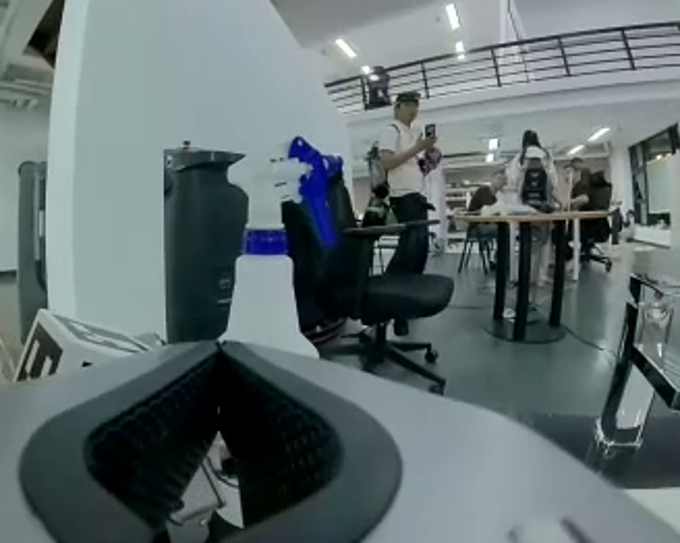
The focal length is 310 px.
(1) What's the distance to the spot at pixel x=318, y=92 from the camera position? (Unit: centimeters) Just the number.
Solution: 321.4
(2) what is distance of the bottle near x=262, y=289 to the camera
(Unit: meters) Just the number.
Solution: 0.204
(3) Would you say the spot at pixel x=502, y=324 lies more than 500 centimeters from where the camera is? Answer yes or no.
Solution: no
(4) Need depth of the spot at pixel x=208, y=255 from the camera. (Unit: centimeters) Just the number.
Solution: 97.6
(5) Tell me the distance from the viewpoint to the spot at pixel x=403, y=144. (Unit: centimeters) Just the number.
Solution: 214.1
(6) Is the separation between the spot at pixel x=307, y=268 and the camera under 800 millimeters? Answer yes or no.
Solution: no
